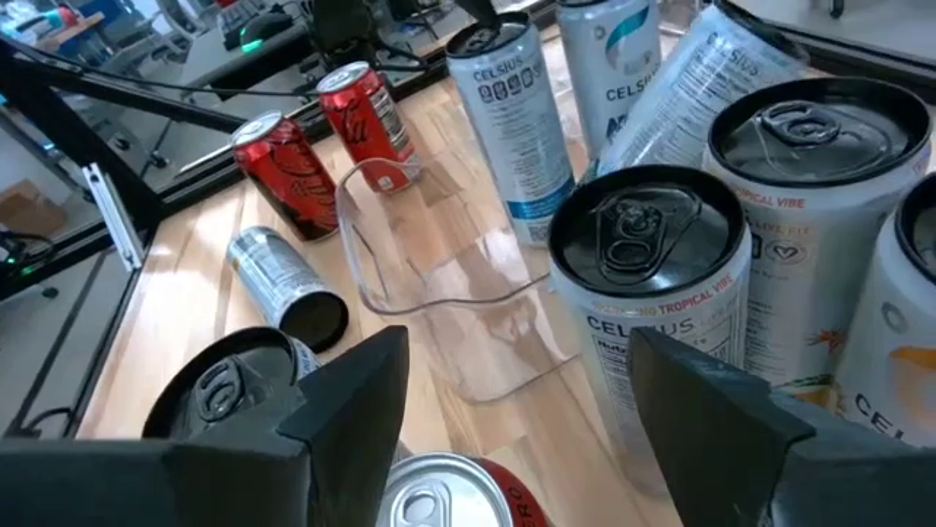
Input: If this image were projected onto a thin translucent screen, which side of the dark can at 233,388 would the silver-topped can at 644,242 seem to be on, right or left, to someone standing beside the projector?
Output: right
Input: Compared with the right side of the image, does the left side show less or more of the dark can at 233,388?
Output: more
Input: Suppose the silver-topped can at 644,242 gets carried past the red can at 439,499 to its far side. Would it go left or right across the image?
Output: left
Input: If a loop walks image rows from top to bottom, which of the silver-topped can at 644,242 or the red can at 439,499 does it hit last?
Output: the red can
